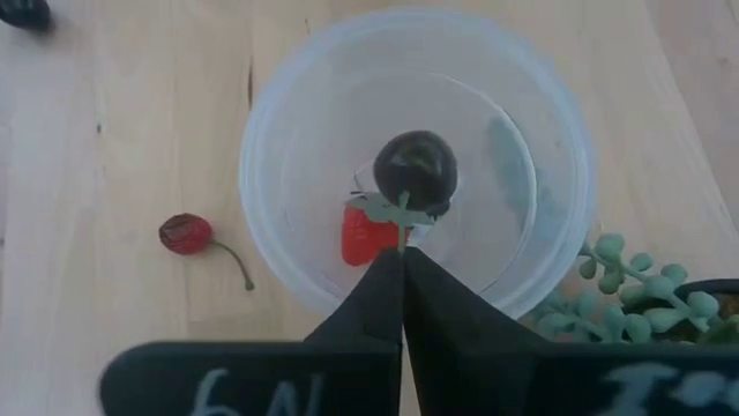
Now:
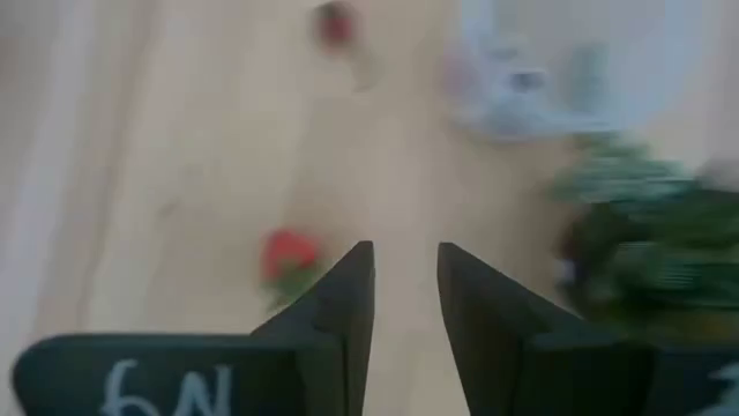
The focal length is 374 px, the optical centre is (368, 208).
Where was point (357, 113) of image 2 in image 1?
[253, 321]
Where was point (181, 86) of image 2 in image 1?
[46, 376]
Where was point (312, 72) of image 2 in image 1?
[186, 294]
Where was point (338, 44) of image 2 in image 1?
[207, 248]
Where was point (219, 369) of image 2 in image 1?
on the gripper
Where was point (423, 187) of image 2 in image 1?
hidden
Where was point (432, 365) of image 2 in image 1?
out of view
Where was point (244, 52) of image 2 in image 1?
[106, 305]
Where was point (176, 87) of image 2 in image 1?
[40, 380]
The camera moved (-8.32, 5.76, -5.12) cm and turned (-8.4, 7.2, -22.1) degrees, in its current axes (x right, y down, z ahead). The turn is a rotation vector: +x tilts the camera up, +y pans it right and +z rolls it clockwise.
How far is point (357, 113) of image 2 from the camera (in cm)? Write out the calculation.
Same point in image 1: (253, 321)
Lens distortion: small
Without the rotation = (253, 321) rotated by (8.4, -7.2, 22.1) degrees = (178, 207)
Shift in x = 178 - 357 = -179 px
Pixels from centre = 178 - 368 = -190 px
Depth = (focal length * move right - pixels from centre * move ahead) / shift = (374 * (-8.32) - (-190) * (-5.12)) / (-179) = (-3111.68 - 972.8) / (-179) = -4084.48 / (-179) = 22.8 cm
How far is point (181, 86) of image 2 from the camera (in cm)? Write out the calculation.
Same point in image 1: (46, 376)
Lens distortion: small
Without the rotation = (46, 376) rotated by (8.4, -7.2, 22.1) degrees = (-68, 180)
Shift in x = -68 - 181 = -249 px
Pixels from centre = -68 - 368 = -436 px
Depth = (focal length * move right - pixels from centre * move ahead) / shift = (374 * (-8.32) - (-436) * (-5.12)) / (-249) = (-3111.68 - 2232.32) / (-249) = -5344 / (-249) = 21.5 cm
